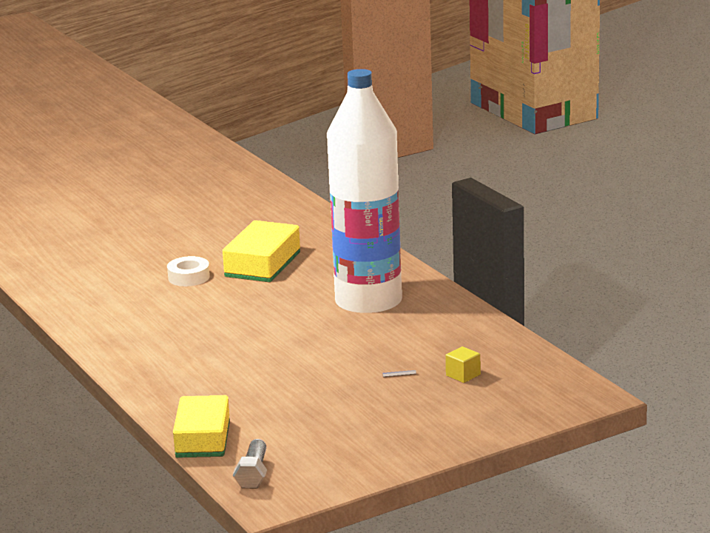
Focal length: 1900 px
Which one is more in the foreground, point (120, 81) or the bolt seen at (251, 466)? Reply in plain English.
The bolt seen at (251, 466) is closer to the camera.
Relative to the sponge seen at (201, 426), how far back does point (228, 164) sit? In metres, please. Reply in plain English.
Something like 0.85 metres.
How distant is the block seen at (463, 364) from the sponge seen at (201, 426)? In metres, please. Reply in plain English.
They're about 0.33 metres apart.
checking depth order, point (197, 401) or point (272, 236) nearer the camera? Reply in plain English.
It looks like point (197, 401) is nearer.
